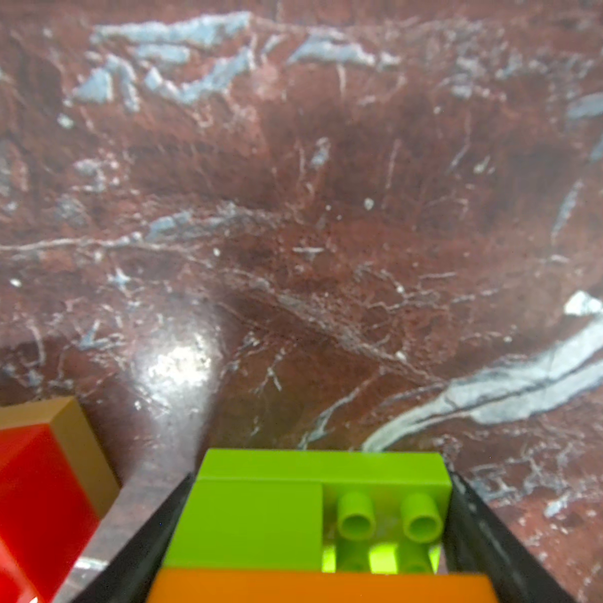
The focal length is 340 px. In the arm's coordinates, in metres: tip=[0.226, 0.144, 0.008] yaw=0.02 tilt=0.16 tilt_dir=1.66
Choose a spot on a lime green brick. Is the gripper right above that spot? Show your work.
Lime green brick: pixel (257, 513)
Spot straight below the gripper: (322, 489)
Error right in the picture ~ -0.015 m
Error up in the picture ~ 0.010 m, ignoring height (the point only appears below the landing spot because of the viewpoint)
Picture right, in the arm's axes = (cos(yaw), sin(yaw)) = (cos(0.02), sin(0.02)) = (1.000, 0.020)
Picture up, in the arm's axes = (-sin(yaw), cos(yaw)) = (-0.020, 1.000)
Move = error right * picture right + error up * picture up = -0.015 * (1.000, 0.020) + 0.010 * (-0.020, 1.000) = (-0.015, 0.010) m
New position = tip + move = (0.226, 0.144) + (-0.015, 0.010) = (0.211, 0.154) m
Length of the move = sqrt((-0.015)**2 + 0.010**2) = 0.018 m
Lined up (within 0.02 m)? 0.018 < 0.02, so yes
